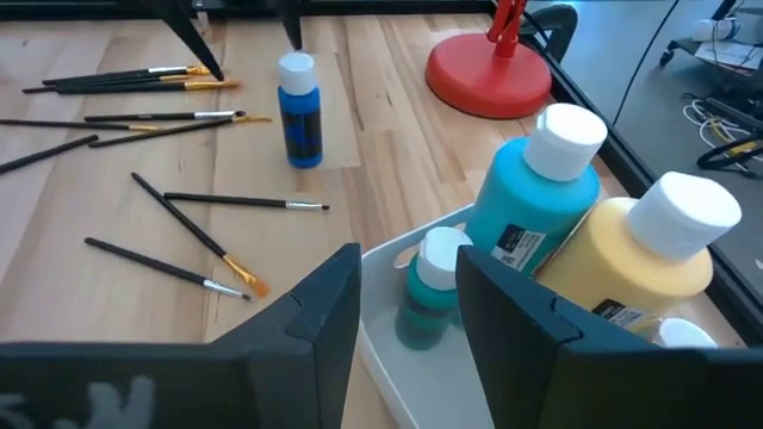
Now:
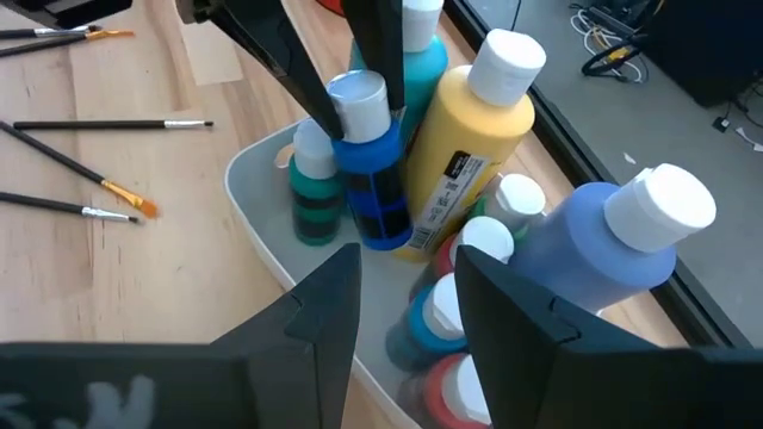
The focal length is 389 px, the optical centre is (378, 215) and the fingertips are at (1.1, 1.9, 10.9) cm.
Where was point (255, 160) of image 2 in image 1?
[378, 258]
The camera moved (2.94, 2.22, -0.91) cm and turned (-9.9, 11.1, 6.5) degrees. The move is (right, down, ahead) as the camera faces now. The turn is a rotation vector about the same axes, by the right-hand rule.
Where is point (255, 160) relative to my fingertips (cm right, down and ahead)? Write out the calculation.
In image 1: (378, 258)
Lens distortion: small
Without the rotation = (378, 258) rotated by (9.9, -11.1, -6.5) degrees = (303, 195)
Shift in x = 303 - 255 = 48 px
Pixels from centre = 303 - 378 = -75 px
Depth = (focal length * move right - pixels from centre * move ahead) / shift = (389 * 2.94 - (-75) * (-0.91)) / 48 = (1143.66 - 68.25) / 48 = 1075.41 / 48 = 22.4 cm
Right of the camera = (x - centre x) * depth / focal length = (255 - 378) * 22.4 / 389 = -7.1 cm
Down from the camera = (y - centre y) * depth / focal length = (160 - 215) * 22.4 / 389 = -3.2 cm
Offset = (right, down, depth) - fingertips = (-7.1, -3.2, 22.4) - (1.1, 1.9, 10.9) = (-8.2, -5.1, 11.5) cm
Would the fingertips close on that exact spot? no
